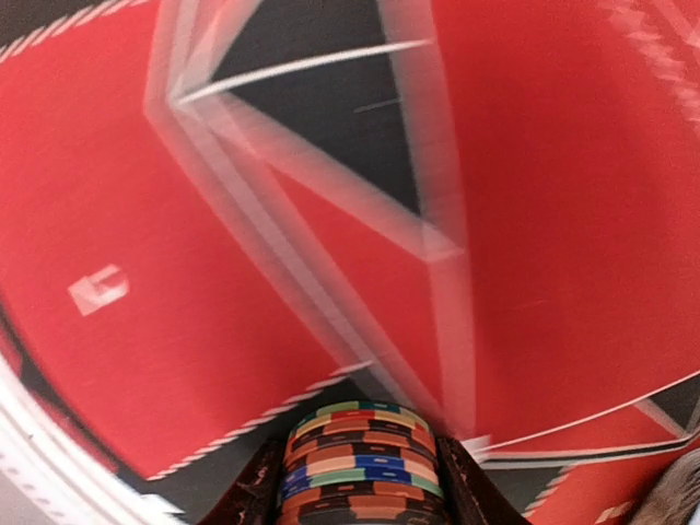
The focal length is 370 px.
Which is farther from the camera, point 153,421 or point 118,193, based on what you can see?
point 153,421

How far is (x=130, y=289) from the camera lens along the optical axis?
0.072m

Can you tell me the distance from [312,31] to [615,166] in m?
0.064

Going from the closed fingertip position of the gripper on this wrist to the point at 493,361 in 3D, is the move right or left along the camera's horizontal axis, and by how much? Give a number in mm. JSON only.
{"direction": "right", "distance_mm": 29}

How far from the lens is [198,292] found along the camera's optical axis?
0.233 feet

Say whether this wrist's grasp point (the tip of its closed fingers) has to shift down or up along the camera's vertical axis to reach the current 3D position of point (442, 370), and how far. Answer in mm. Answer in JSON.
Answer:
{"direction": "up", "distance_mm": 30}

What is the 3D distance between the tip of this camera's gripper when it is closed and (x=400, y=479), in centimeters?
2.9

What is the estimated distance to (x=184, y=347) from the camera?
0.076 m

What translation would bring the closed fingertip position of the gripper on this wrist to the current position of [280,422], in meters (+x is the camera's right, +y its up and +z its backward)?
(-0.020, 0.015, 0.008)

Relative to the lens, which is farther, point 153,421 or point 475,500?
point 153,421

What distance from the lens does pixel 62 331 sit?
0.250ft

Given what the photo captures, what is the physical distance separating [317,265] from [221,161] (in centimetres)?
2.6

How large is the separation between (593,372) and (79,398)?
145 mm

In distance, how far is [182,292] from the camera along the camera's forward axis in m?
0.071

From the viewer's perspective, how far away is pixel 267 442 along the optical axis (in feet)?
0.271

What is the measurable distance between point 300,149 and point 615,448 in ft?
0.434

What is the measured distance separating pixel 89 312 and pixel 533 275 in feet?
0.332

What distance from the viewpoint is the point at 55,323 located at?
7.5 cm

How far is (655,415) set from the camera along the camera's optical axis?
0.089 m

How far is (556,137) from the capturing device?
6.0 centimetres

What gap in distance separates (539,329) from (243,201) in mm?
67

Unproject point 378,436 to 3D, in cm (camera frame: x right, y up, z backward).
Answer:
(0.5, -3.9, -7.6)

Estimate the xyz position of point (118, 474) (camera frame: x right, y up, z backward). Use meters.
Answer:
(-0.083, -0.076, -0.098)

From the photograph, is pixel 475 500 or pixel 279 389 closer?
pixel 475 500

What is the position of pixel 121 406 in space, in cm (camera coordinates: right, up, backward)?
(-6.5, -4.1, -8.4)
